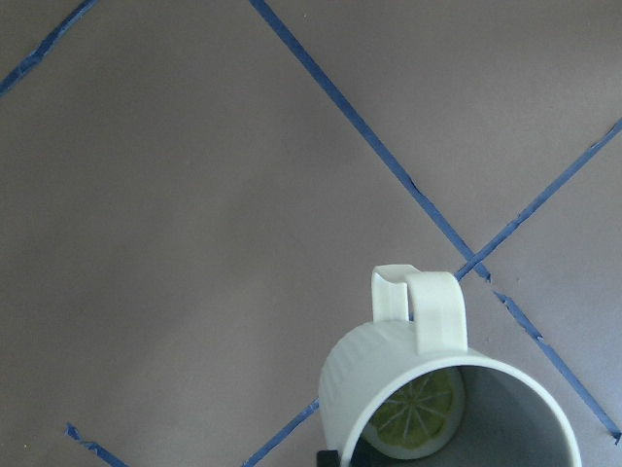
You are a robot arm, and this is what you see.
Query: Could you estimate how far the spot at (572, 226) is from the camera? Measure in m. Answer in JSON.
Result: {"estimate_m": 0.465}
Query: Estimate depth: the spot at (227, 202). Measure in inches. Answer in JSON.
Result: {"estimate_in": 16.1}
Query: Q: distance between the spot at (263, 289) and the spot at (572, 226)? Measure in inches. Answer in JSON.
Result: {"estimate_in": 12.7}
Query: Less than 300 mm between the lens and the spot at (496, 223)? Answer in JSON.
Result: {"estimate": false}
